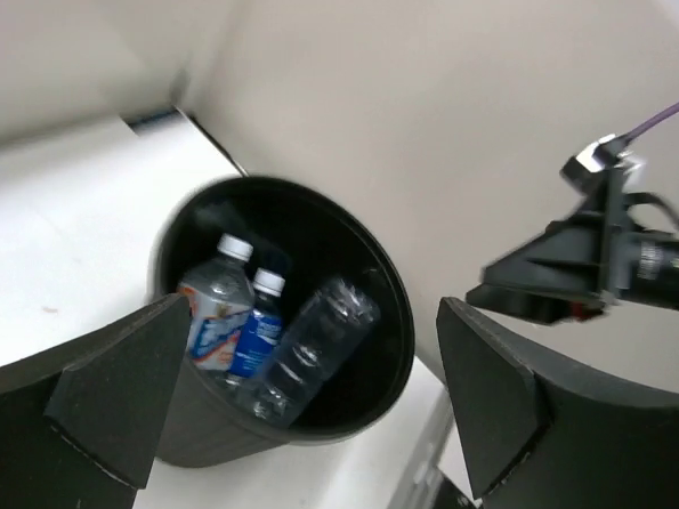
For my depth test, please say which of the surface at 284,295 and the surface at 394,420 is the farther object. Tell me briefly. I'd go with the surface at 394,420.
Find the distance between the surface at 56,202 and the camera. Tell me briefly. That's 55.6 cm.
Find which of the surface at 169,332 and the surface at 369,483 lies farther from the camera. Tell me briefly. The surface at 369,483 is further away.
